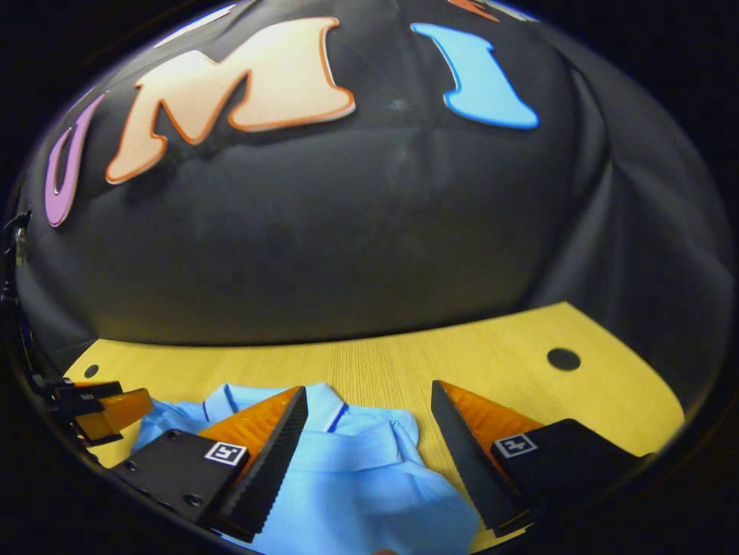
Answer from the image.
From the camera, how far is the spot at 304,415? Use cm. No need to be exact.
12cm
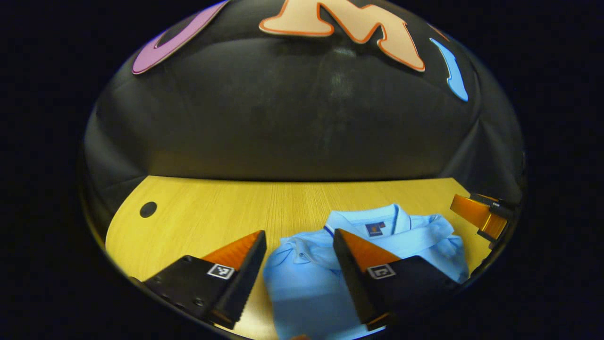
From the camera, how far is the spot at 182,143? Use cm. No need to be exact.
21cm
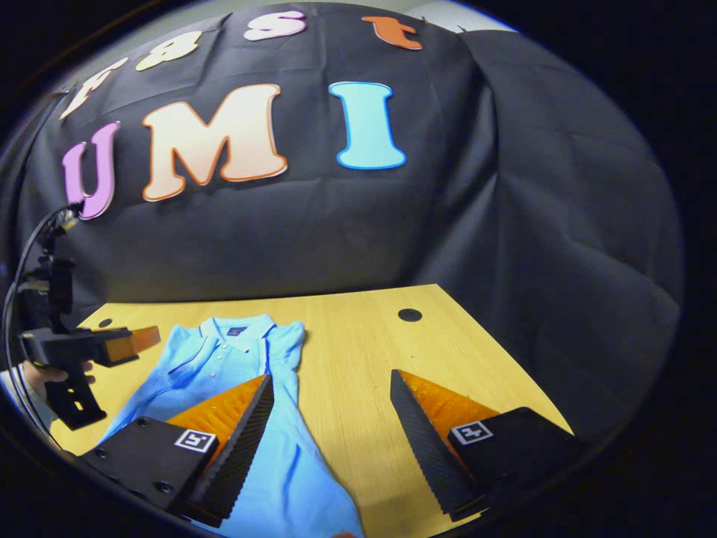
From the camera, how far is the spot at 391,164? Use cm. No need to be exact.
53cm
